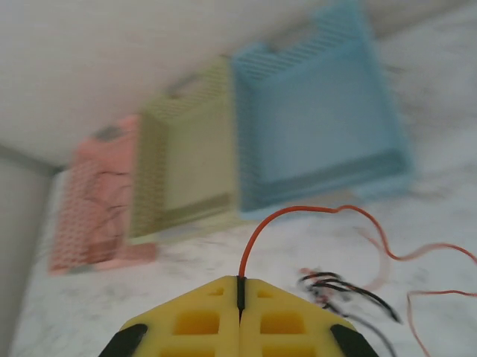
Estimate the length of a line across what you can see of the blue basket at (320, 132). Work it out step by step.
Physical size ~ 21.3 cm
Edges: (237, 124), (389, 93)
Size in pixels = sqrt((389 - 237)**2 + (124 - 93)**2) = 155 px
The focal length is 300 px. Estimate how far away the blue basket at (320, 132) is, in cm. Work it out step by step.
Distance = focal length * physical size / size in pixels = 300 * 21.3 / 155 = 41.2 cm
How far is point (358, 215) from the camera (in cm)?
38.0
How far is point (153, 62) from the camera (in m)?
0.52
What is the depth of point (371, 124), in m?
0.41
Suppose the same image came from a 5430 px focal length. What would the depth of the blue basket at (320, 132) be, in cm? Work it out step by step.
Distance = focal length * physical size / size in pixels = 5430 * 21.3 / 155 = 746.2 cm
